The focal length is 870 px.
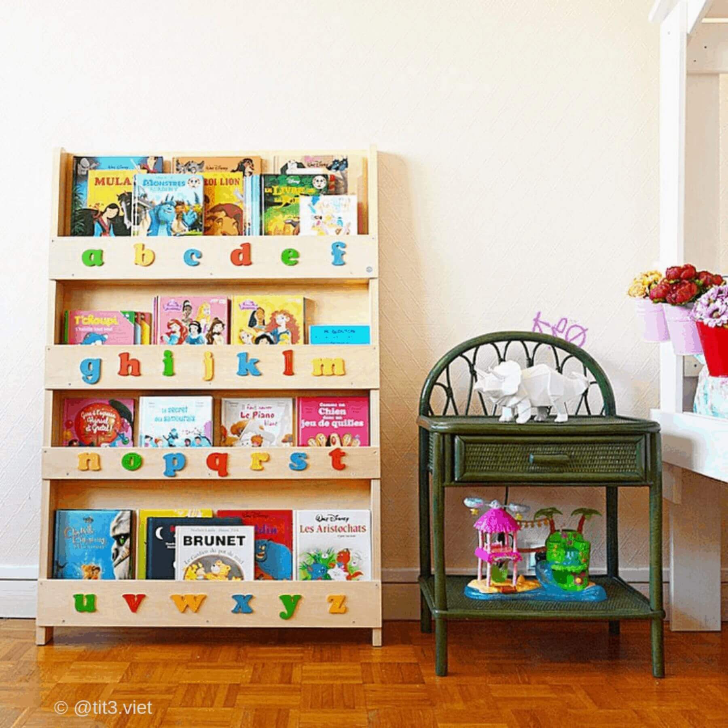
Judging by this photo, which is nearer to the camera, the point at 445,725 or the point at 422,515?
the point at 445,725

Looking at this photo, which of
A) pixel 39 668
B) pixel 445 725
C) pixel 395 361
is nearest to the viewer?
pixel 445 725

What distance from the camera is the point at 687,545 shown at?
7.99ft

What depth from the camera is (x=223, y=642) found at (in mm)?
2328

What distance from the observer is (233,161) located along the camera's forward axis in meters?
2.50

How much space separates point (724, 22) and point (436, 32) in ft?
2.65

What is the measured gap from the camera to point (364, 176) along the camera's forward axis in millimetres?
2516

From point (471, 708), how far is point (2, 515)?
1496 mm

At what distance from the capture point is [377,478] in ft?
7.66

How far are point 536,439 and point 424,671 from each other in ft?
2.04

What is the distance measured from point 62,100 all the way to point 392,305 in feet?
3.80

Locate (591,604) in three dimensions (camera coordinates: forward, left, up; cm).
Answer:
(210, -55, -58)

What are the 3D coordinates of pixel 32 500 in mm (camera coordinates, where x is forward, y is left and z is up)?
(2559, 976, -400)

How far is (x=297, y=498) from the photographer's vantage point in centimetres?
248

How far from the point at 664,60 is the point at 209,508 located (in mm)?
1807

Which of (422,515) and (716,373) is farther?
(422,515)

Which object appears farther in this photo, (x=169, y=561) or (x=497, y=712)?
(x=169, y=561)

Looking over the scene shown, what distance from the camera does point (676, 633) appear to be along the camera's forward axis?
2420mm

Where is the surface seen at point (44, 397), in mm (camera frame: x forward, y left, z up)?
(2400, 882, -93)

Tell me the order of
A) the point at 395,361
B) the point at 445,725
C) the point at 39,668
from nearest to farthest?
1. the point at 445,725
2. the point at 39,668
3. the point at 395,361

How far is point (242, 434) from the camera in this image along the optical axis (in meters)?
2.43

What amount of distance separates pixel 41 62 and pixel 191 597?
1.63 m

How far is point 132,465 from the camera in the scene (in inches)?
92.0
